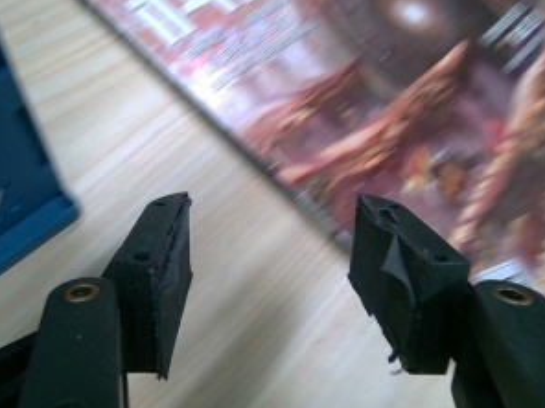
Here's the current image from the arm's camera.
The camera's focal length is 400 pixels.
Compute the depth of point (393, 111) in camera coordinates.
About 0.167 metres.
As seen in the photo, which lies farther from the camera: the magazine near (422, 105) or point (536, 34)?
Point (536, 34).
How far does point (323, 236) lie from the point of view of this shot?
About 0.142 metres.
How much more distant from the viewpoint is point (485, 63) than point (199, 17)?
About 0.030 metres.
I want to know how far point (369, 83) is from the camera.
About 0.171 metres.
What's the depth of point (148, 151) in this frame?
About 0.140 metres.
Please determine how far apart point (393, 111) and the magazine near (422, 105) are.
About 0.015 metres.
